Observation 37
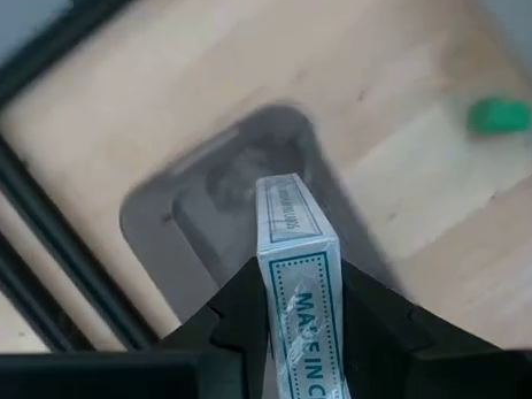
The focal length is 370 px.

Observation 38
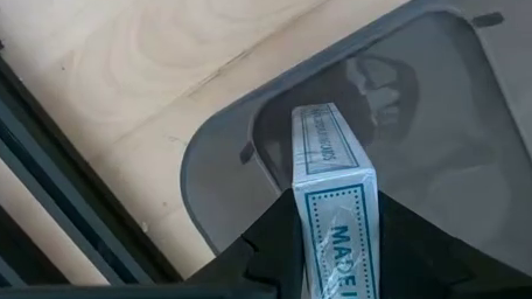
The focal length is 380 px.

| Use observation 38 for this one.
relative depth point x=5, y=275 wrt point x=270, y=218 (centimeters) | 11.7 |
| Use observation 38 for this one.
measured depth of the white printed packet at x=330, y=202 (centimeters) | 8.6 |
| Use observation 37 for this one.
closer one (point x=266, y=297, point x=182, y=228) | point x=266, y=297 |
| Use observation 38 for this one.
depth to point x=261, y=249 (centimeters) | 7.1 |
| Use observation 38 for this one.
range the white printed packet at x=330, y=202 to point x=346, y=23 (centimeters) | 11.2 |
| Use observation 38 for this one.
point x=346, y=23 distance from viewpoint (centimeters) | 17.1 |
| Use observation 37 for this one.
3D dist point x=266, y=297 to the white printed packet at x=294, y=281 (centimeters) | 0.7 |
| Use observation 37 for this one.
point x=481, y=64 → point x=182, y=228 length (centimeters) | 27.0 |
